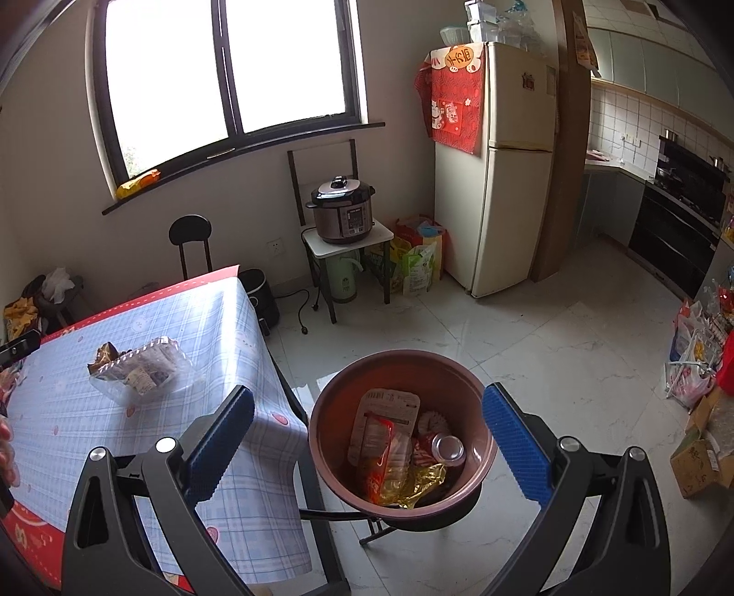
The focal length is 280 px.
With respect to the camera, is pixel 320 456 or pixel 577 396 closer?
pixel 320 456

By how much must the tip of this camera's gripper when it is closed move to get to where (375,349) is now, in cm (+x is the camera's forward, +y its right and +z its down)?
(123.7, 4.9, 18.0)

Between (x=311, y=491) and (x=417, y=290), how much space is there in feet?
3.946

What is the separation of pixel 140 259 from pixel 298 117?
1190 millimetres

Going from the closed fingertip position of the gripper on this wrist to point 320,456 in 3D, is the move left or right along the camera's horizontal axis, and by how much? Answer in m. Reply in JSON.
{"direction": "left", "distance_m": 0.058}

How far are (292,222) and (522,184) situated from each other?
1.246m

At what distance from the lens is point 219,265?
1459 millimetres

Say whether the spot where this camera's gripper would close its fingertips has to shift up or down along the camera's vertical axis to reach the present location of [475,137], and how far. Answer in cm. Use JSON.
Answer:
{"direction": "up", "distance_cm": 79.7}

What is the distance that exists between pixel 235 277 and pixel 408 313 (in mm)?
1071

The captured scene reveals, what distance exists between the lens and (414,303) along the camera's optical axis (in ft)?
5.223

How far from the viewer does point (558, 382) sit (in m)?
1.086

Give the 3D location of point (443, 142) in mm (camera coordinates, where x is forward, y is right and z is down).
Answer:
(1264, 409, -849)

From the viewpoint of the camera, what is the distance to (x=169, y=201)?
1.111 metres

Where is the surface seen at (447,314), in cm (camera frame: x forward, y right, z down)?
(150.6, 45.4, 5.0)

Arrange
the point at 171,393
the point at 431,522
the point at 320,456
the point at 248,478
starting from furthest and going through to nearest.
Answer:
the point at 431,522 → the point at 171,393 → the point at 320,456 → the point at 248,478

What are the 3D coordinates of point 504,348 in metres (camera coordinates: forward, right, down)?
(1.285, 0.701, 0.218)

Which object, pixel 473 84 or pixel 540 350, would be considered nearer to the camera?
pixel 473 84

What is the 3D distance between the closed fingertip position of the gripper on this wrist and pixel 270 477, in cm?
27.4

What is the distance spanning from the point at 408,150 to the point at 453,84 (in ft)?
1.731

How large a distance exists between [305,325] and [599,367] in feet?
5.402

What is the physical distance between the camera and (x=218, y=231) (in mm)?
1340

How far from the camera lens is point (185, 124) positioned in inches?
40.56

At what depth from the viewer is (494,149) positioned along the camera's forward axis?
0.996m

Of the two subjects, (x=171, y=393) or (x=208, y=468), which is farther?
(x=171, y=393)

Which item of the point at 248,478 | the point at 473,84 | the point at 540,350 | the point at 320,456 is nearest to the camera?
the point at 248,478

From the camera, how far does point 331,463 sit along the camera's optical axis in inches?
14.17

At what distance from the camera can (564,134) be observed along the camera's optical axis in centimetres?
101.0
